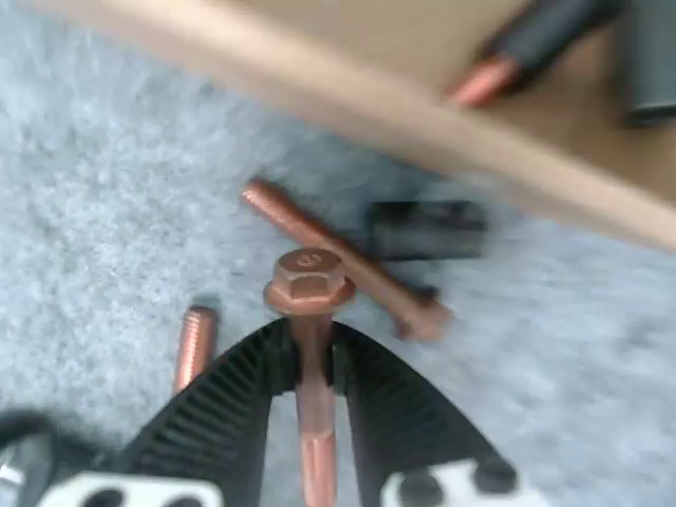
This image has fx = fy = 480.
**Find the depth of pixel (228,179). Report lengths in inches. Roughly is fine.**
6in.

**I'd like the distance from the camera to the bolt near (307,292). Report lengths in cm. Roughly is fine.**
11cm.

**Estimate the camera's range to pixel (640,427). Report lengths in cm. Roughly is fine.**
19cm.

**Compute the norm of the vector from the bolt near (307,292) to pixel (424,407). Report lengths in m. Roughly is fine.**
0.04m.

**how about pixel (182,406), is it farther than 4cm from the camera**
Yes.

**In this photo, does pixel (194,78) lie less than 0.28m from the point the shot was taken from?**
Yes.

